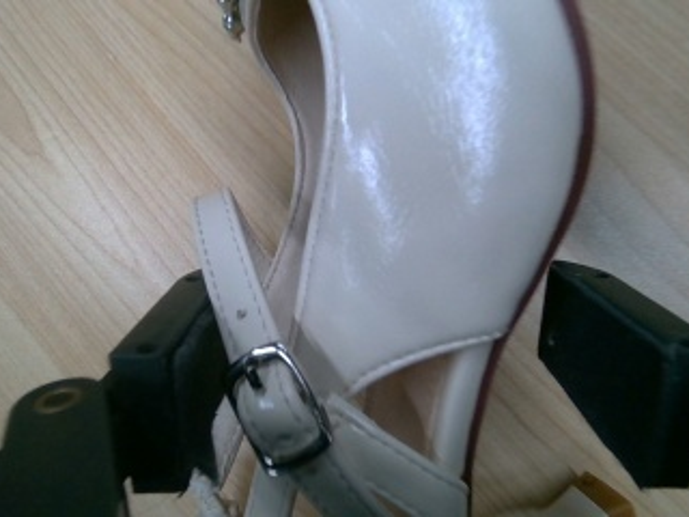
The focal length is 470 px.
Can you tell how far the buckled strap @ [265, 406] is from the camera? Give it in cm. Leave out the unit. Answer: 7
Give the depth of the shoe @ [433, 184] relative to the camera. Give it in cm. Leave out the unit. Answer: 7
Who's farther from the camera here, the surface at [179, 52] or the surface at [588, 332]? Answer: surface at [179, 52]
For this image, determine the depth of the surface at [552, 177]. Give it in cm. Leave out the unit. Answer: 7
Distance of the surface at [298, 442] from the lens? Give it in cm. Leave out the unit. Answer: 7
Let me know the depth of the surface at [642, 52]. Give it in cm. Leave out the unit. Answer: 14
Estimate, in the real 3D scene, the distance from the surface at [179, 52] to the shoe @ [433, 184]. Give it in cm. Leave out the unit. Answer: 12
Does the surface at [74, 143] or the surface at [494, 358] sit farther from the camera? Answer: surface at [74, 143]
